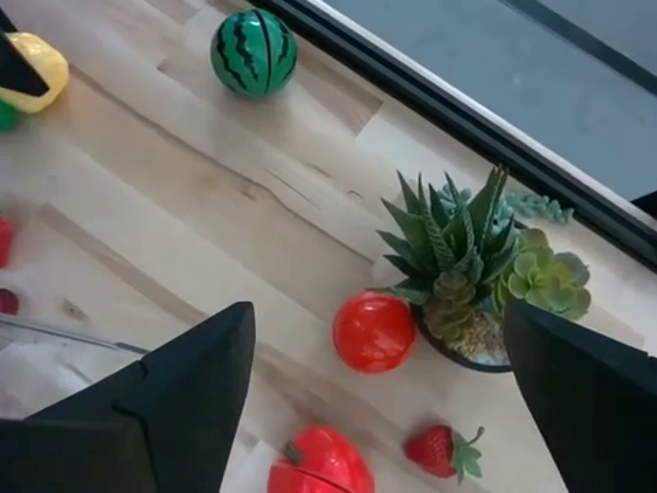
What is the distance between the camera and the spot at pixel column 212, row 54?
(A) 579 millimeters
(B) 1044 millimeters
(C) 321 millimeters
(C)
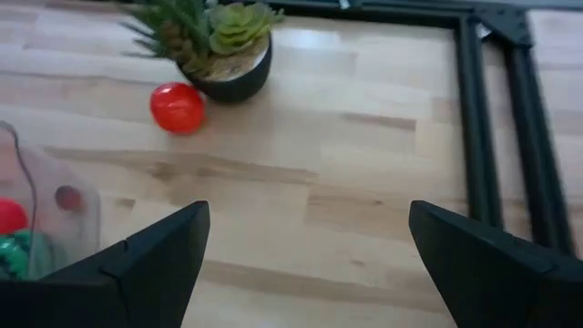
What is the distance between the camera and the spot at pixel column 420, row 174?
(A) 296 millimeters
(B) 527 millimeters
(A)
